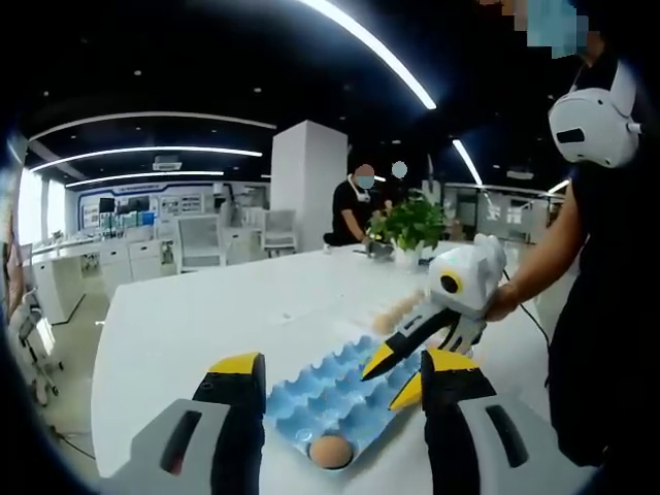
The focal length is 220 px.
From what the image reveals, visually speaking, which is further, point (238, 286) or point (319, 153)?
point (319, 153)

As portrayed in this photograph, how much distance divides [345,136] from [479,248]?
4.169 metres

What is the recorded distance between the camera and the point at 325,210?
12.032ft

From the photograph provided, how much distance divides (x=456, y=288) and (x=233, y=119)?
4247 millimetres

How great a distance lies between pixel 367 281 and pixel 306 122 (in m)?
3.373

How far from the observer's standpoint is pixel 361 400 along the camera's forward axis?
21.1cm

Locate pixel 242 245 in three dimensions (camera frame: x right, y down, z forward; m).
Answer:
(-1.154, -0.077, 2.483)

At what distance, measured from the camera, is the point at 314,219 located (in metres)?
3.544

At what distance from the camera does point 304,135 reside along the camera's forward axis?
3225 mm

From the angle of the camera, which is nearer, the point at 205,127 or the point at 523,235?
the point at 205,127

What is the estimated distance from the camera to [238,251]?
2425 millimetres

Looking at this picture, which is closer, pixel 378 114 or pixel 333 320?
pixel 333 320

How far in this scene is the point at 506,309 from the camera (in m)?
0.213

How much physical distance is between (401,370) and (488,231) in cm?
620.4

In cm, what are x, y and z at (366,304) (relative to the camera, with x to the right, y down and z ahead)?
(7.8, 14.3, 58.1)

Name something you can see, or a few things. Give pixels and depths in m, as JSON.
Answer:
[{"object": "blue egg tray", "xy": [310, 397], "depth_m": 0.221}]

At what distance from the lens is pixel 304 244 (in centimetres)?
347.6

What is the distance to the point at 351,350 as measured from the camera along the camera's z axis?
1.099ft
